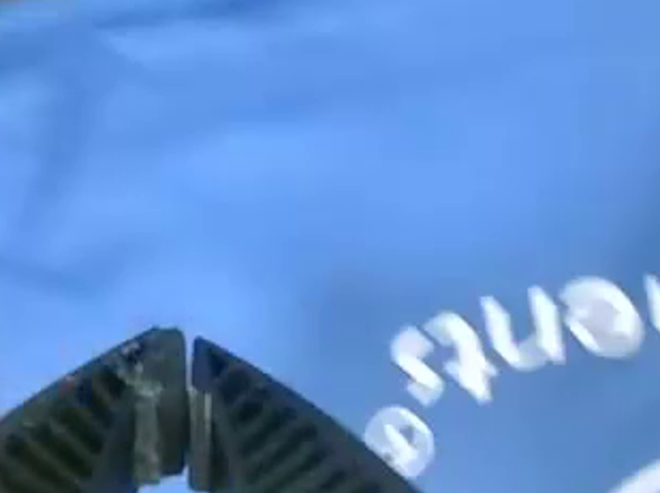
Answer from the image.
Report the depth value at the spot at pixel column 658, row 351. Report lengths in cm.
About 19.7 centimetres

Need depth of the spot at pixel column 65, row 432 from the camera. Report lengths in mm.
About 108 millimetres

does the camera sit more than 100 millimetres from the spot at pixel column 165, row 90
Yes

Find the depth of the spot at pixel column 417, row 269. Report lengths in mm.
About 187 millimetres

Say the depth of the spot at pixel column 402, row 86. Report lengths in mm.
About 173 millimetres

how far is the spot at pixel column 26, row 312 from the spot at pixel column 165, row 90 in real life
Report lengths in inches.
About 2.1 inches

